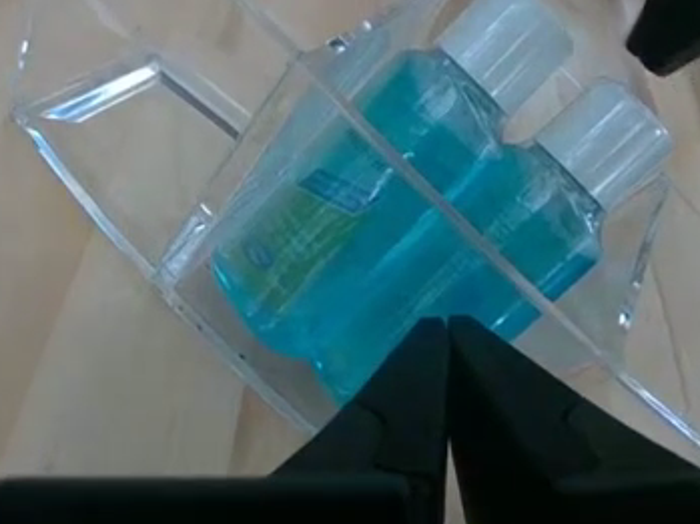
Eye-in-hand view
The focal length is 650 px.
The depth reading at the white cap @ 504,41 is 13 cm.
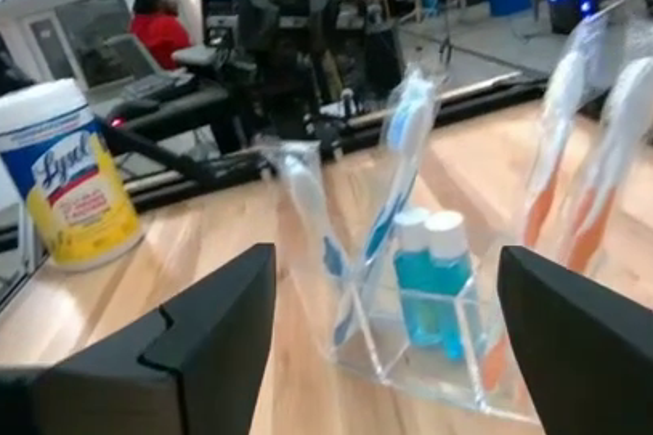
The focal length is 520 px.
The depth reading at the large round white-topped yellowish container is 56 cm.
